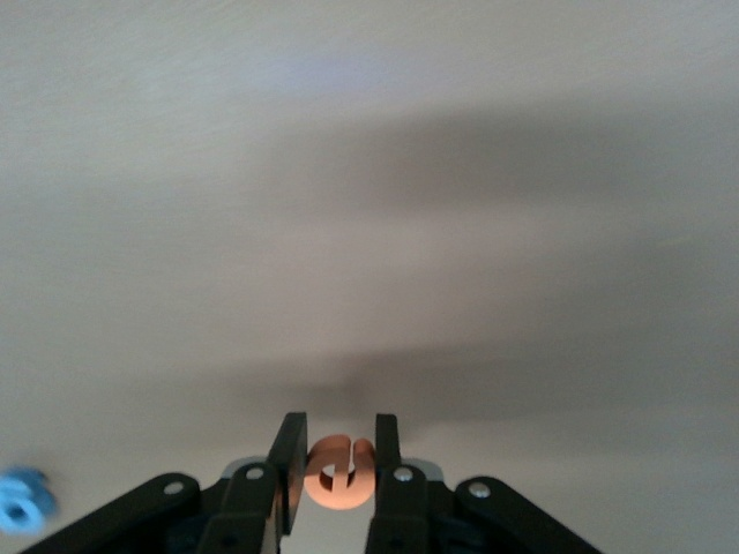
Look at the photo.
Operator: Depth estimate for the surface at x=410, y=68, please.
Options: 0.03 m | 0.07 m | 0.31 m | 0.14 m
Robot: 0.14 m
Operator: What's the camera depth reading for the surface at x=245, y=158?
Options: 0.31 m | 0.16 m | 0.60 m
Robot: 0.16 m
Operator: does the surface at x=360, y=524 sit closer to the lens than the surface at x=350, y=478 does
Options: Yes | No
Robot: No
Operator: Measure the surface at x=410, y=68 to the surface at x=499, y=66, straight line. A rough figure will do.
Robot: 0.03 m
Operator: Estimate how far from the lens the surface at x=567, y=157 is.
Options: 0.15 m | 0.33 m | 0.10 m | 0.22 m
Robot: 0.15 m
